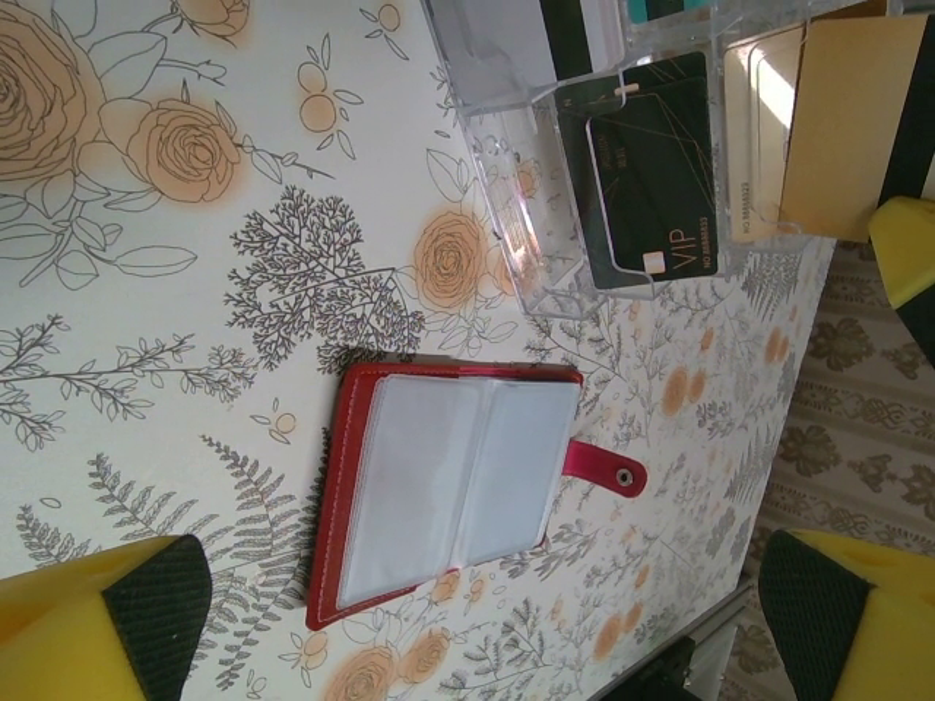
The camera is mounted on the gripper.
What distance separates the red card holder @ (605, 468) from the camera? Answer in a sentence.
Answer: From the lens, the red card holder is about 32.2cm away.
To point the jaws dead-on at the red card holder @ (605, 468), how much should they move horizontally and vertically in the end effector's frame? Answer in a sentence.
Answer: Aligning the claw with the red card holder @ (605, 468) in the end effector's frame takes 7.3cm to the right and 12.8cm down.
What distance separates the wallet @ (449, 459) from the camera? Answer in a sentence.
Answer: From the lens, the wallet is about 24.8cm away.
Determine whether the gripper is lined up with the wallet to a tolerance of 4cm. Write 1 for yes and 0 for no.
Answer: 0
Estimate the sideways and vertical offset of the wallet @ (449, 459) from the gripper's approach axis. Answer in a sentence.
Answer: The sideways and vertical offset from the gripper's axis to the wallet @ (449, 459) is 1.2cm to the left and 7.9cm down.
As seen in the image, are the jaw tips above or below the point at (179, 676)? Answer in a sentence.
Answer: The jaw tips appear above the point at (179, 676) in the image.
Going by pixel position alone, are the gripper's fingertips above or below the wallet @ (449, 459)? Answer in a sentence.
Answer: In the 2D image, the gripper's fingertips are below the wallet @ (449, 459).
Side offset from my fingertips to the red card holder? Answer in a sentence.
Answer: Taken left-right from the claw, the red card holder is located 7.3cm to the right.
